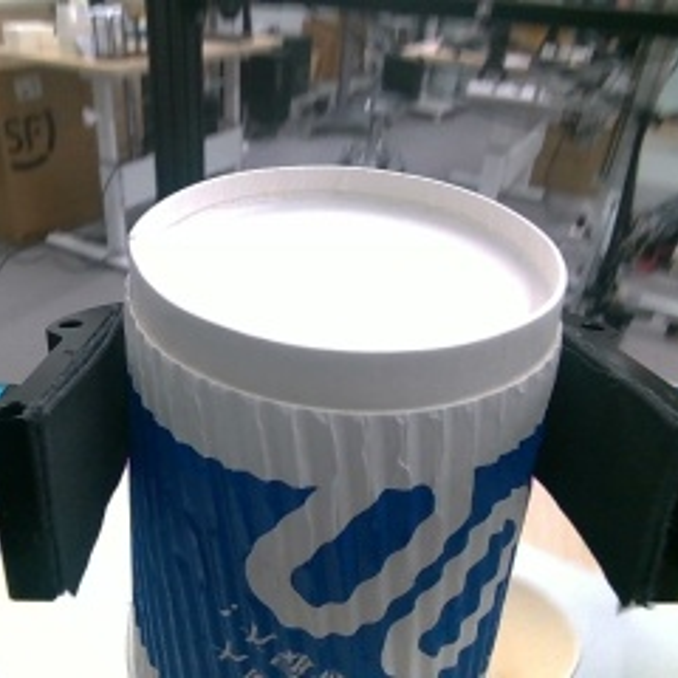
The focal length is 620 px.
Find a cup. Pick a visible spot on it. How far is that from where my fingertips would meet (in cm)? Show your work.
Where the fingertips would meet: pixel (321, 379), depth ≈ 11.4 cm
Cup: pixel (346, 289), depth ≈ 7.9 cm
Ahead = object depth − fingertip depth = 7.9 − 11.4 = -3.5 cm
Right of the fingertips ≈ 0.0 cm
Down from the fingertips ≈ -1.4 cm
Distance = √(ahead² + right² + down²) = √((-3.5)² + 0.0² + (-1.4)²) = 3.8 cm
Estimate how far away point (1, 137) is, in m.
2.178
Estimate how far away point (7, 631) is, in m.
0.430
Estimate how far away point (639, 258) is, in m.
2.549
